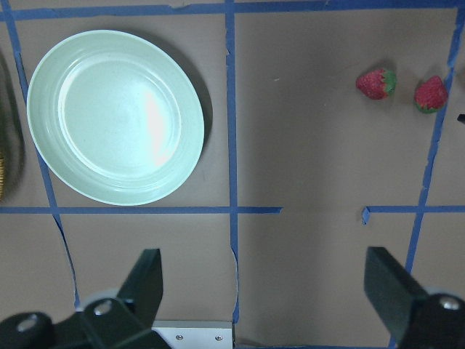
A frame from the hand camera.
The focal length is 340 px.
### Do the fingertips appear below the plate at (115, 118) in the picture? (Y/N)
Y

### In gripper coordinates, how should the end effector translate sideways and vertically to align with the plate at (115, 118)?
16.0 cm left, 5.2 cm up

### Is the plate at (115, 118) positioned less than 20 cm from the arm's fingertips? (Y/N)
N

